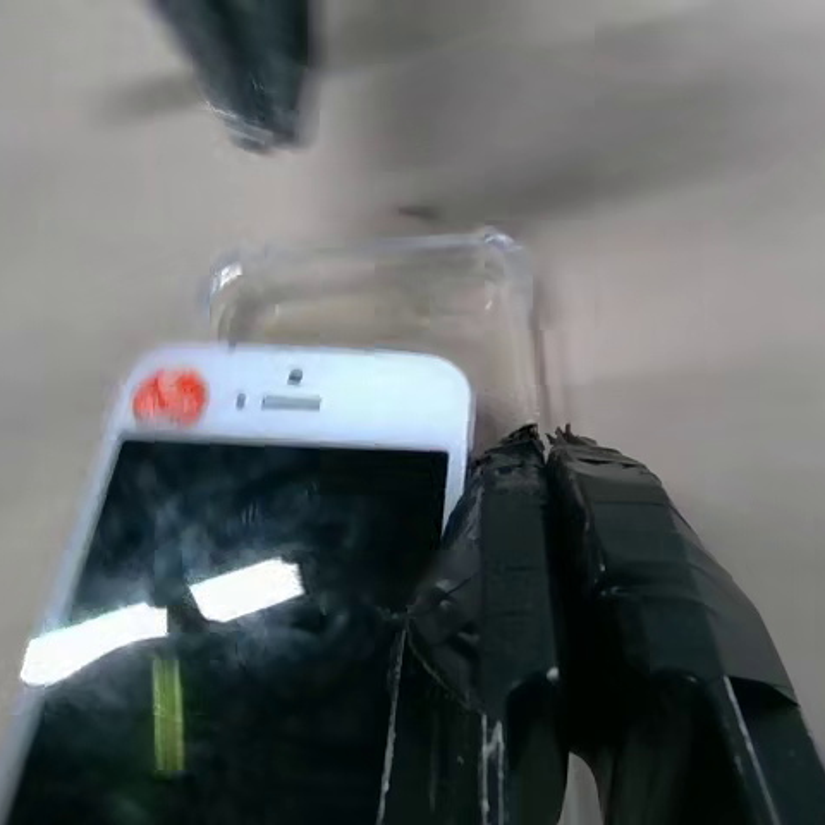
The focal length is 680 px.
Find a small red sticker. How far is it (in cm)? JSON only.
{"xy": [172, 396], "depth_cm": 10.7}
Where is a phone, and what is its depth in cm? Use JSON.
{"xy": [275, 488], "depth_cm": 10.0}
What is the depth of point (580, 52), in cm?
15.2
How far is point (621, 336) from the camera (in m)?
0.122
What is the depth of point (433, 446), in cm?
10.0
